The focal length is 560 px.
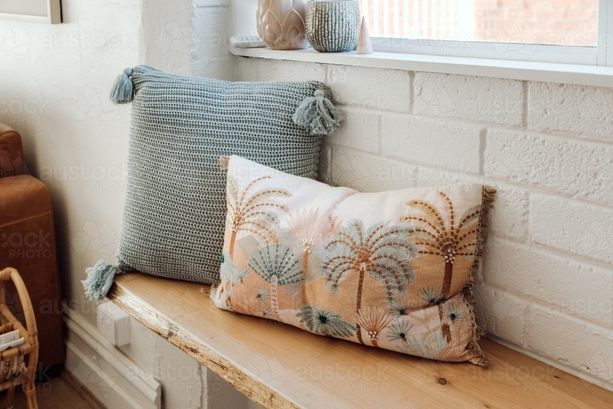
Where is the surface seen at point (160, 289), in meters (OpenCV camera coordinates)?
(-0.28, 0.16, 1.07)

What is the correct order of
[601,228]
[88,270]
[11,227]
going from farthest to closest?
1. [11,227]
2. [88,270]
3. [601,228]

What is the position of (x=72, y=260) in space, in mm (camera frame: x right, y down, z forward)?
(-782, 186, 1858)

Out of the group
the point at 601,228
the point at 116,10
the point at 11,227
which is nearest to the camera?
the point at 601,228

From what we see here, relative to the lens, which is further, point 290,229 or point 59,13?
point 59,13

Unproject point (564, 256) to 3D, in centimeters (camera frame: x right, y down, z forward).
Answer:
(37, 7, 80)

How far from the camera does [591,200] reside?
758 millimetres

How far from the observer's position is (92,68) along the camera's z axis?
1.51m

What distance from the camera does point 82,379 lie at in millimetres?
1880

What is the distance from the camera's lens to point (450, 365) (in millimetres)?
826

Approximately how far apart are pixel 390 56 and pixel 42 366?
158 cm

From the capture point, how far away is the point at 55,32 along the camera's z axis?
1.62m

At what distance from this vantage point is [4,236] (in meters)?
1.63

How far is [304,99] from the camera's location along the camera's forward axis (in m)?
1.06

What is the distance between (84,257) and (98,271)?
73 centimetres

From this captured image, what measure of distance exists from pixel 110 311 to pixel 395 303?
111 cm

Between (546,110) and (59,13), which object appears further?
(59,13)

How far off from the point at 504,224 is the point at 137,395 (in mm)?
1219

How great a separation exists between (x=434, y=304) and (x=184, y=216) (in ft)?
1.60

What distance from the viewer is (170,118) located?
3.49ft

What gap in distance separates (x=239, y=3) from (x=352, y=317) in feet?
2.76

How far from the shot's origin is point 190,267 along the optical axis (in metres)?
1.06
